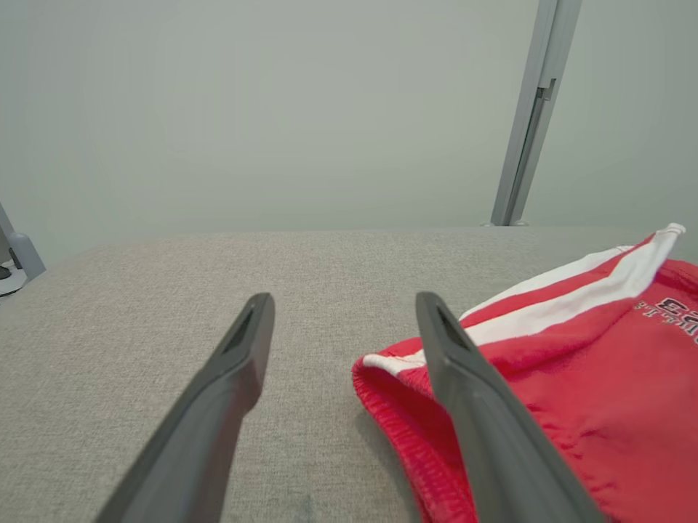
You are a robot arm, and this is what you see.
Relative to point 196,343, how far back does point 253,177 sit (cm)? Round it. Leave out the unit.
43
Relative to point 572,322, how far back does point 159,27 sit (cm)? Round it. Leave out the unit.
33
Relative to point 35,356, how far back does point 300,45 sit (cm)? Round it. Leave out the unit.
33
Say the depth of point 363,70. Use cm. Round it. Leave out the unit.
59
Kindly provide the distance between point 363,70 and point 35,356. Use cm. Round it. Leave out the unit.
57
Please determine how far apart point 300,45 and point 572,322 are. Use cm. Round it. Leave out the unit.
56
